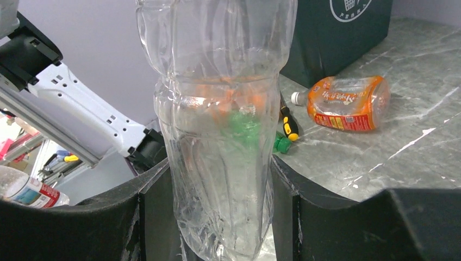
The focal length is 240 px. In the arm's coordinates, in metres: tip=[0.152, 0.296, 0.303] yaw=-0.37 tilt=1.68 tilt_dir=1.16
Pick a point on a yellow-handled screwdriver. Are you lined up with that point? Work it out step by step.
Yellow-handled screwdriver: at (288, 125)
Going straight down, the gripper lands: below the image
Error right in the image ≈ 0.024 m
Error up in the image ≈ 0.280 m
Image right, in the arm's axes = (cos(yaw), sin(yaw)) = (cos(-0.37), sin(-0.37)) = (0.932, -0.362)
Image up, in the arm's axes = (-sin(yaw), cos(yaw)) = (0.362, 0.932)
Move = error right × image right + error up × image up = 0.024 × (0.932, -0.362) + 0.280 × (0.362, 0.932) = (0.124, 0.252) m
Target = tip + move = (0.152, 0.296) + (0.124, 0.252) = (0.276, 0.548) m
Distance to move = √(0.124² + 0.252²) = 0.281 m
Lined up (within 0.02 m)? 0.281 ≥ 0.02, so no
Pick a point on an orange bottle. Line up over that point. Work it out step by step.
Orange bottle: at (348, 103)
Going straight down, the gripper lands: below the image
Error right in the image ≈ 0.146 m
Error up in the image ≈ 0.273 m
Image right, in the arm's axes = (cos(yaw), sin(yaw)) = (cos(-0.37), sin(-0.37)) = (0.932, -0.362)
Image up, in the arm's axes = (-sin(yaw), cos(yaw)) = (0.362, 0.932)
Move = error right × image right + error up × image up = 0.146 × (0.932, -0.362) + 0.273 × (0.362, 0.932) = (0.235, 0.202) m
Target = tip + move = (0.152, 0.296) + (0.235, 0.202) = (0.387, 0.498) m
Distance to move = √(0.235² + 0.202²) = 0.310 m
Already lined up (within 0.02 m)? 0.310 ≥ 0.02, so no
